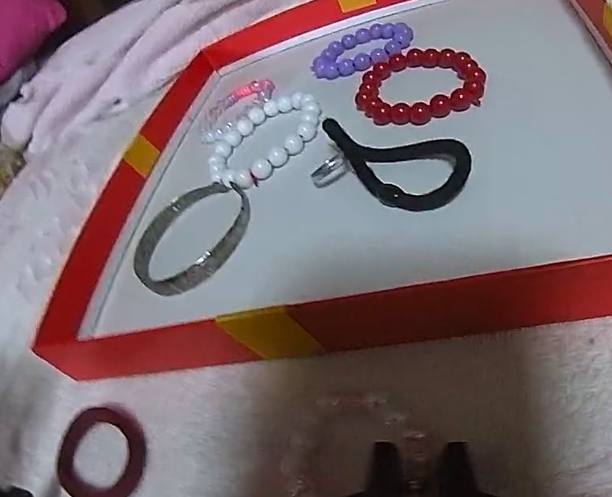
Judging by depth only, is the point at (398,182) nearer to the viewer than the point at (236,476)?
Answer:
No.
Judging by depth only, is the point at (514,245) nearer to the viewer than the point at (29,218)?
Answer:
Yes.
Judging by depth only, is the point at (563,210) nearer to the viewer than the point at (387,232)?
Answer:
Yes.
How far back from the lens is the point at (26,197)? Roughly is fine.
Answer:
Approx. 48 cm.
